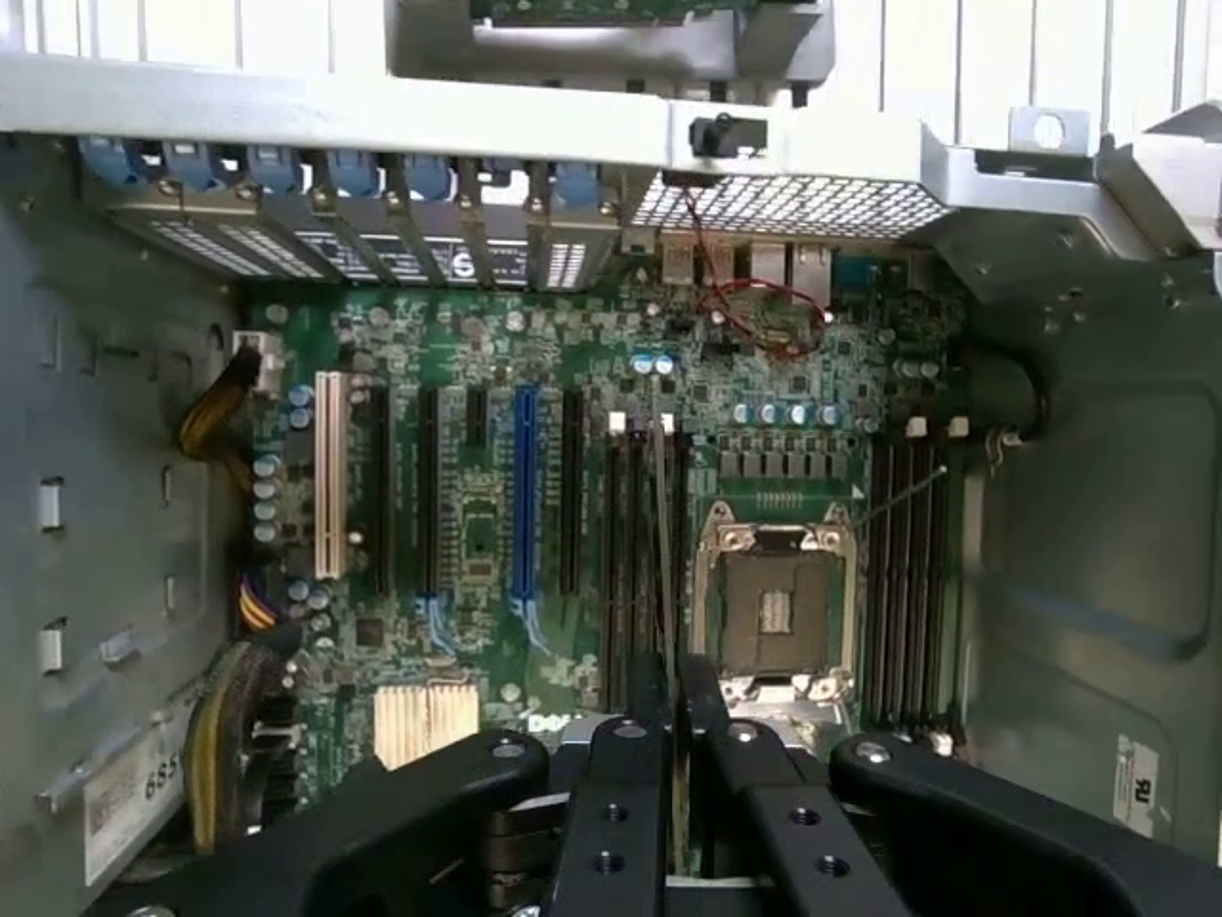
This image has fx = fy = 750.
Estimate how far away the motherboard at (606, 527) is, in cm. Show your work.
Physical size ≈ 27.5 cm
Edge pixels: (257, 545), (867, 515)
Size in the image = sqrt((867 - 257)^2 + (545 - 515)^2) = 611 px
Distance from the camera = focal length * physical size / size in the image = 750 * 27.5 / 611 = 33.8 cm
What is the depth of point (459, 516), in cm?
33.3
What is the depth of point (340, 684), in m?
0.330
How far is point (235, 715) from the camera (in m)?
0.247
